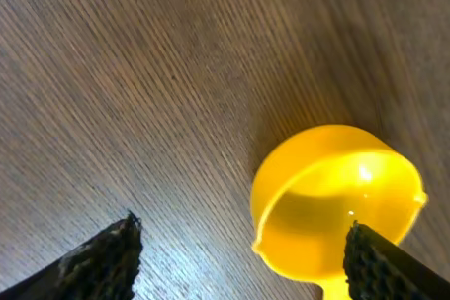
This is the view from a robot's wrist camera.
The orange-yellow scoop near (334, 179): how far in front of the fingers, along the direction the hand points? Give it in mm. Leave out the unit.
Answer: 50
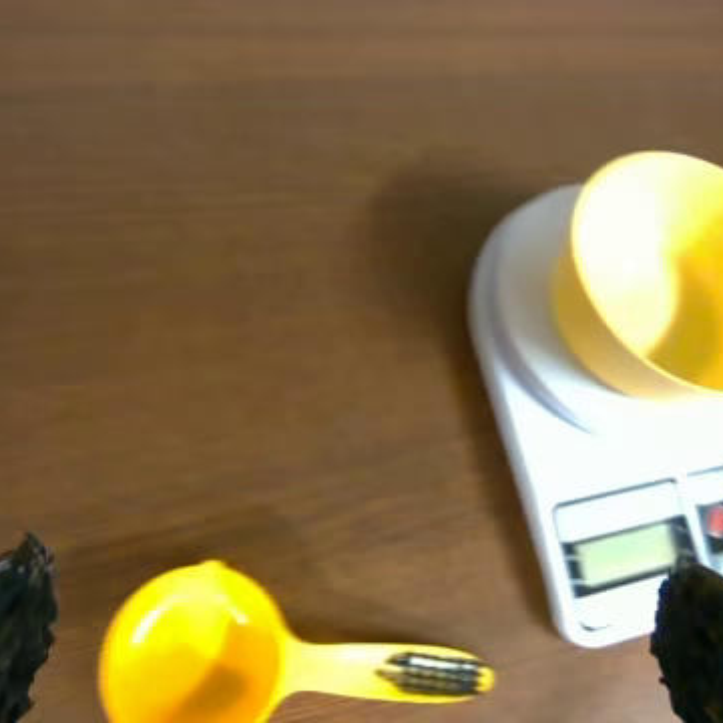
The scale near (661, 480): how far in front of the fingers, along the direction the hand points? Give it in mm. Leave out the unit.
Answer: 180
